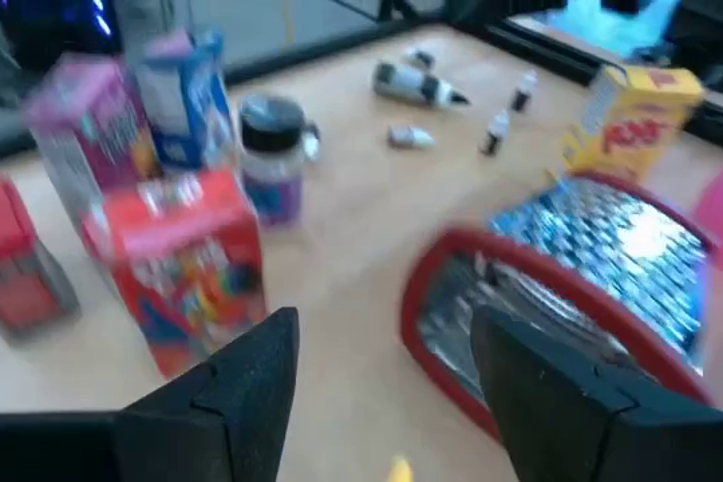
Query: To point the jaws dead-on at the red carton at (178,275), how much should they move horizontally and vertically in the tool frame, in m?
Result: It's 0.091 m to the left and 0.032 m down.
